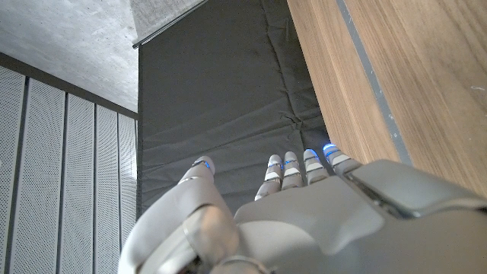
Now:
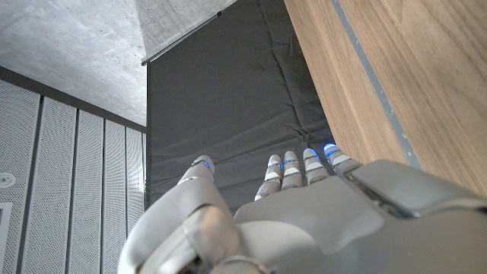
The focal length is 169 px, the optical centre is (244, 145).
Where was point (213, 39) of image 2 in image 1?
[207, 21]
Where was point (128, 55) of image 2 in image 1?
[119, 37]
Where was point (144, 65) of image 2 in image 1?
[135, 48]
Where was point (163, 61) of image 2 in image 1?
[156, 44]
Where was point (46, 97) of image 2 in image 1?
[31, 79]
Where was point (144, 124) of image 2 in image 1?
[136, 110]
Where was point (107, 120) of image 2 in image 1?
[98, 105]
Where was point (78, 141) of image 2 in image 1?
[68, 127]
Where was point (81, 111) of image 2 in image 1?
[70, 95]
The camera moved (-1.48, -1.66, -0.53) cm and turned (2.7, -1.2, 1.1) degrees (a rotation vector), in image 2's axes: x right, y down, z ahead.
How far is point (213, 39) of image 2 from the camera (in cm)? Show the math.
Match in image 1: (207, 21)
Lens distortion: small, but non-square pixels can throw off triangulation
Depth ≈ 91.6 cm
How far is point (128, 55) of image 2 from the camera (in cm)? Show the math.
Match in image 1: (119, 37)
Lens distortion: small, but non-square pixels can throw off triangulation
Depth ≈ 109.4 cm
